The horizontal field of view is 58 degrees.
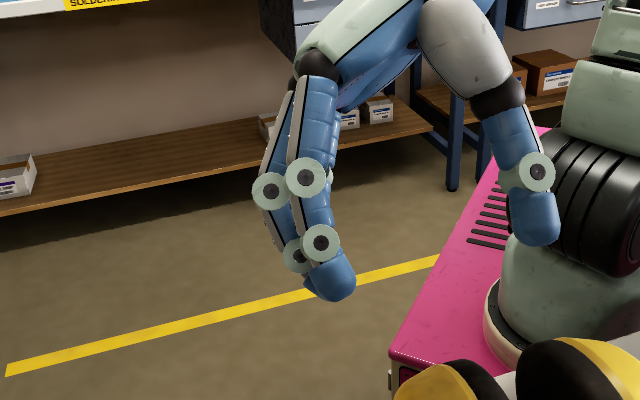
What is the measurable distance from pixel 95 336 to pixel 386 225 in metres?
1.015

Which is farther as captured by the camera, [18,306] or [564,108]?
[18,306]

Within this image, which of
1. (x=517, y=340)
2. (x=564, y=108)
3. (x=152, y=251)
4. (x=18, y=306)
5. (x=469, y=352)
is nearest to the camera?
(x=564, y=108)

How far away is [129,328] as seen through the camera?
1.681 metres

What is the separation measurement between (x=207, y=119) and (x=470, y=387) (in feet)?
7.682

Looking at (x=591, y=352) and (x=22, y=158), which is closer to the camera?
(x=591, y=352)

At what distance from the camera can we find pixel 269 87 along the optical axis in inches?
98.23

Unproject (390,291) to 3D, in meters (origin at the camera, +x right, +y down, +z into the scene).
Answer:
(0.214, 0.278, 1.750)

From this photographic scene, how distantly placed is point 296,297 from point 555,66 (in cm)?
153.3

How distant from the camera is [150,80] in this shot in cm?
232.5

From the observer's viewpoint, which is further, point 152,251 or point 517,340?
point 152,251

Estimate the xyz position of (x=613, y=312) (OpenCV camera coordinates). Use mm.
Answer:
(304, 116, 595)

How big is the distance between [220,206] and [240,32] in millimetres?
718

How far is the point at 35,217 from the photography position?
7.387 ft

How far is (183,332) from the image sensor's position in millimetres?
1653

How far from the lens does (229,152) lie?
220.7 cm

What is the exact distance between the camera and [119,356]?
1588 mm

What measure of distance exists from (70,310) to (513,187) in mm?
1806

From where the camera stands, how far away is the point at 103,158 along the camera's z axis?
2.230m

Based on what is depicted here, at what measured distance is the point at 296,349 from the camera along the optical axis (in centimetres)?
156.9

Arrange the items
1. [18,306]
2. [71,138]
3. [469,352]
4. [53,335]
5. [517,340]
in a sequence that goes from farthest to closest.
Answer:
[71,138] > [18,306] > [53,335] > [469,352] > [517,340]

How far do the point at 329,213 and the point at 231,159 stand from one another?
2.003 m

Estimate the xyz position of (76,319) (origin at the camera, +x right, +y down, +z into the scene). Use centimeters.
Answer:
(-73.2, 35.9, 172.9)
